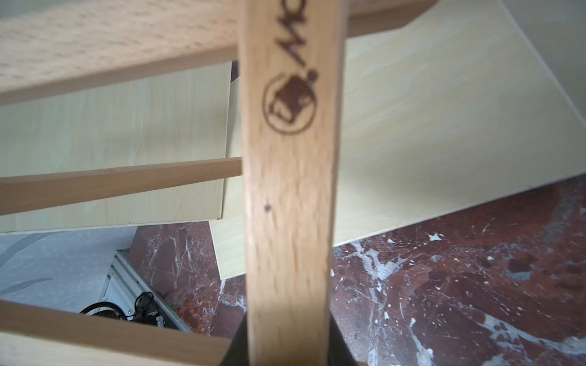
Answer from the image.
**Next, the distance between pixel (55, 292) and the easel near (289, 190).
1: 0.870m 2: 1.345m**
1

**Say the depth of pixel (55, 292).
1: 0.392m 2: 0.272m 3: 0.567m**
3

**How far from the camera would you say the easel near (289, 190) is?
1: 0.047m 2: 0.019m 3: 0.012m 4: 0.030m**
1

**How far is pixel (217, 317) from where the picture was taken?
1: 0.183m 2: 0.401m**
2

**Determine whether pixel (45, 65) is located at a distance greater than 0.14m from the camera.
1: Yes 2: No**
2

**Depth estimate for pixel (146, 288), please.
1: 0.953m 2: 0.534m 3: 0.300m**
2

**So how far is pixel (217, 317) from pixel (205, 219)?
1: 0.316m 2: 0.180m**
2

